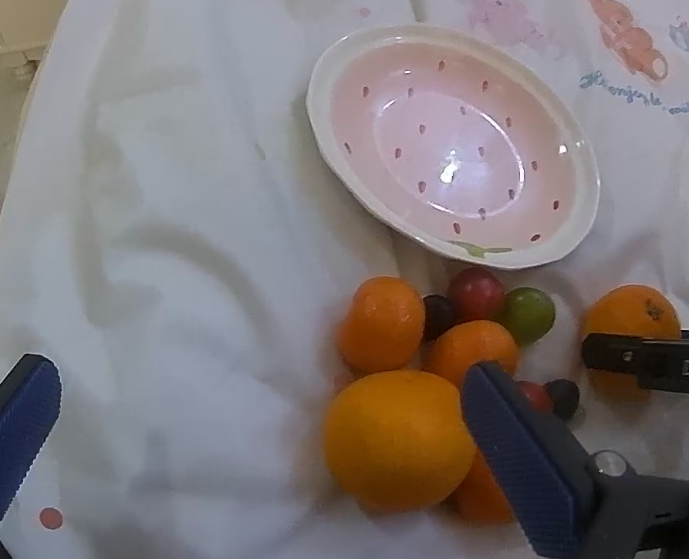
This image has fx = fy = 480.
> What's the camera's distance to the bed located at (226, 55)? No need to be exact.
26 centimetres.
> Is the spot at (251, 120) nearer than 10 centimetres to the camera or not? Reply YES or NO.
NO.
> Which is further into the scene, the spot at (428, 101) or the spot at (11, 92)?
The spot at (11, 92).
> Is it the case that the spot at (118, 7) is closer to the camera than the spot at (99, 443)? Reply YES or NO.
NO.
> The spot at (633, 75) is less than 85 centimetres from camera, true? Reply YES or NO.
YES.
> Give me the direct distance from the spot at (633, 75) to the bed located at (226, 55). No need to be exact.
39 centimetres.
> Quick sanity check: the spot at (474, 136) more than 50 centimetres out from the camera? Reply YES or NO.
NO.
